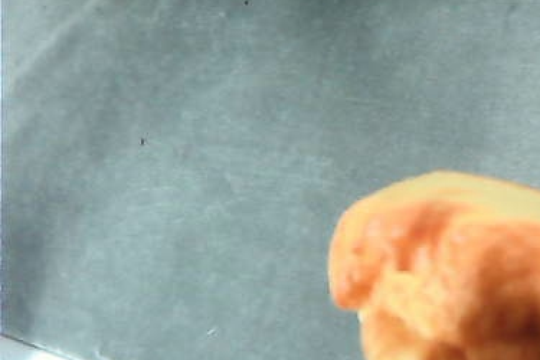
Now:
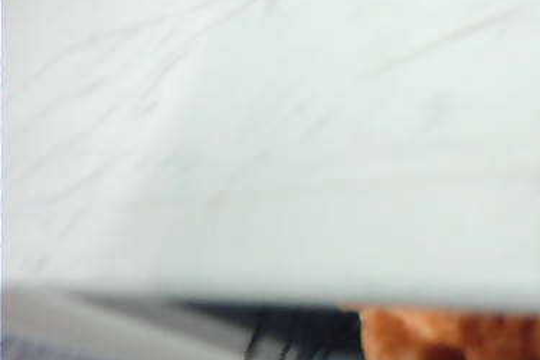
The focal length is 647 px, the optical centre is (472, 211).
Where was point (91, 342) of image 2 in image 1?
out of view
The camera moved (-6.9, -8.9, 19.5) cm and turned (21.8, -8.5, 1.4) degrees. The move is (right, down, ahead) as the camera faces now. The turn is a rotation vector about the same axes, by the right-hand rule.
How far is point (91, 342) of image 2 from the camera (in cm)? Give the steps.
Match in image 1: out of view, so can't triangulate
Depth by eye ≈ 24.0 cm
